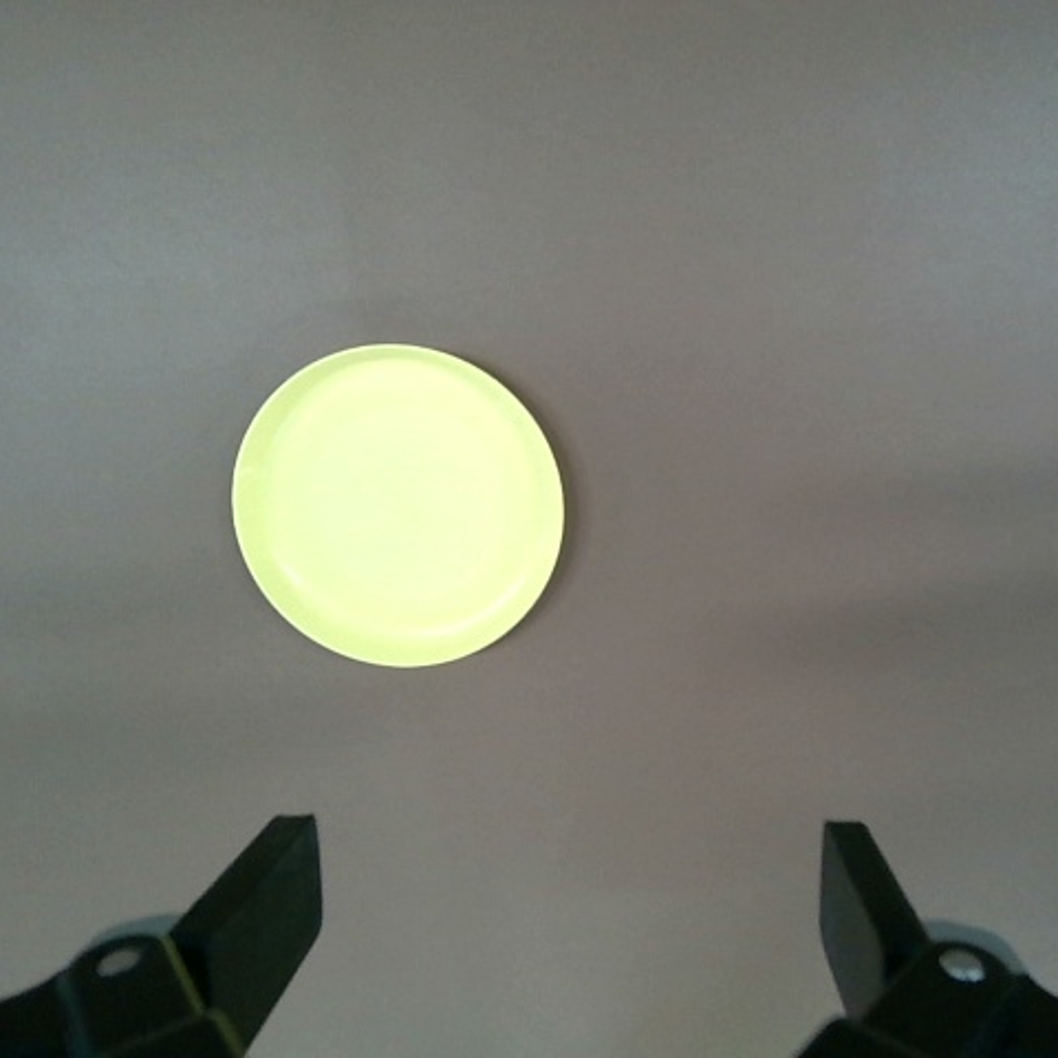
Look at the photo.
What would you say the width of the yellow plate is in cm? No need to be exact. Tell me briefly.
Somewhere near 19 centimetres.
The yellow plate is how far from the camera in cm? No need to be exact. Tell me briefly.
Roughly 49 centimetres.
